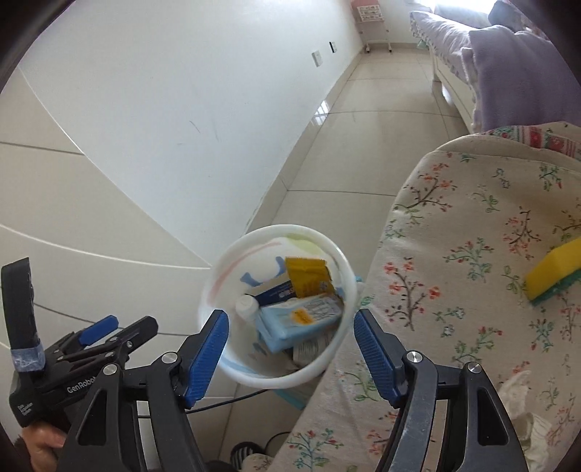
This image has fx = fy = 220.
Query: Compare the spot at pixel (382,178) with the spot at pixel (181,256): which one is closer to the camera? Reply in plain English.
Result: In this photo, of the spot at pixel (382,178) and the spot at pixel (181,256), the one closer to the camera is the spot at pixel (181,256).
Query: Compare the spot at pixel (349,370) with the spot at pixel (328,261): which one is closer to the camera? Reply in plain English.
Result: In this photo, of the spot at pixel (349,370) and the spot at pixel (328,261), the one closer to the camera is the spot at pixel (349,370).
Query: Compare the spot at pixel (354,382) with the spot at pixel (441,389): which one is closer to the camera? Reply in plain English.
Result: In this photo, of the spot at pixel (354,382) and the spot at pixel (441,389), the one closer to the camera is the spot at pixel (441,389).
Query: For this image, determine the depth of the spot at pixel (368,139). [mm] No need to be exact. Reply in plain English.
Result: From the lens, the spot at pixel (368,139) is about 784 mm away.
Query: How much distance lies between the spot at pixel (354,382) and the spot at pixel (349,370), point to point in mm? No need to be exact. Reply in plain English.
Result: The spot at pixel (349,370) lies at a distance from the spot at pixel (354,382) of about 11 mm.
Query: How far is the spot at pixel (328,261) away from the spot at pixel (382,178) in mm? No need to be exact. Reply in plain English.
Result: Going straight from the spot at pixel (328,261) to the spot at pixel (382,178) covers 526 mm.
